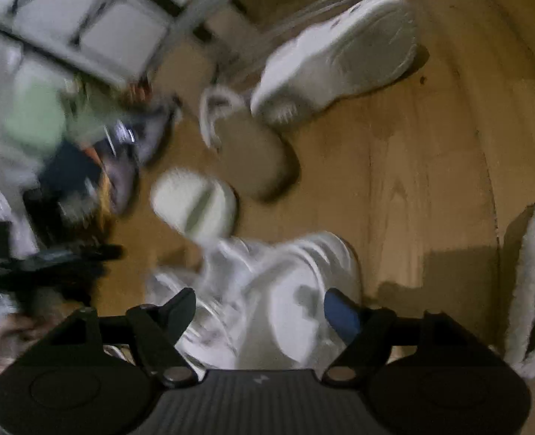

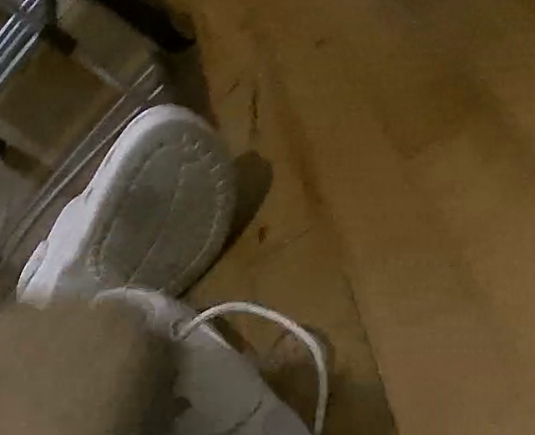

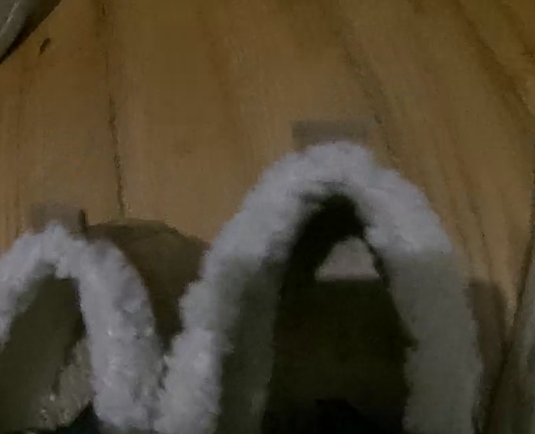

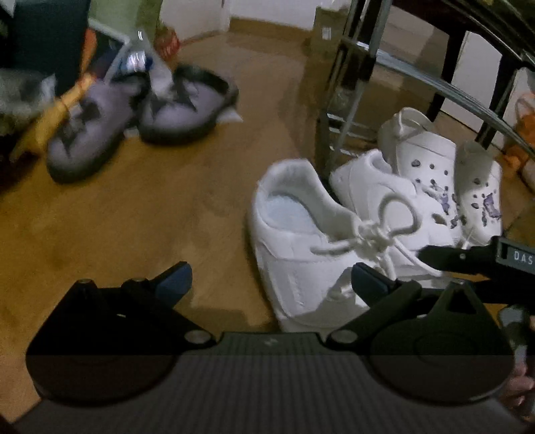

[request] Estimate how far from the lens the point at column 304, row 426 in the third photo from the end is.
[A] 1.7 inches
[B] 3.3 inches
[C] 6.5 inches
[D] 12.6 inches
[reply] D
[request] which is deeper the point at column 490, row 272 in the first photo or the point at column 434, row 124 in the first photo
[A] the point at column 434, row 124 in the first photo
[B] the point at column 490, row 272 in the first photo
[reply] A
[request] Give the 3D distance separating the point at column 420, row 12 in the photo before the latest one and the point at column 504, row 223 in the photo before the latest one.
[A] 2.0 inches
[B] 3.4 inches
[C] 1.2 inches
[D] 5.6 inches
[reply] D
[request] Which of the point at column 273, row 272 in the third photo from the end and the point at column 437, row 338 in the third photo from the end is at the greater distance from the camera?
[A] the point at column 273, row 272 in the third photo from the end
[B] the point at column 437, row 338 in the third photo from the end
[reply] A
